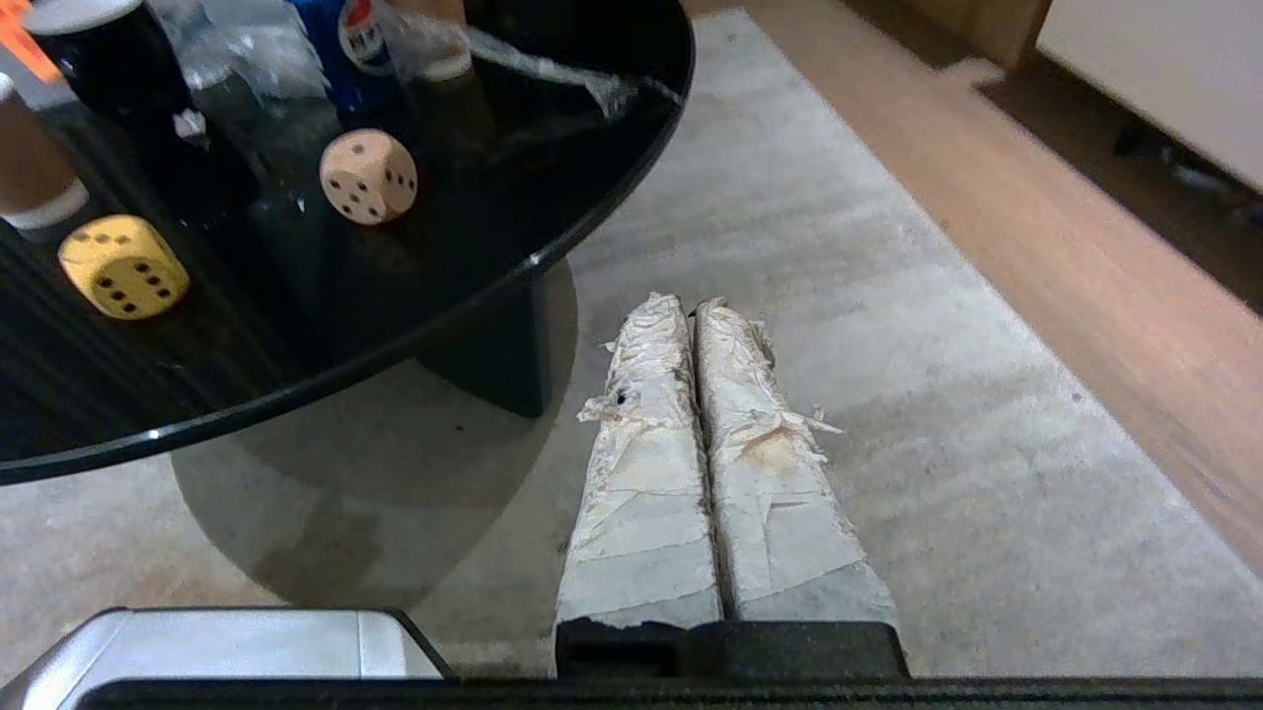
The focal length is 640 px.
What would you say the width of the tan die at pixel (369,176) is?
2.6 inches

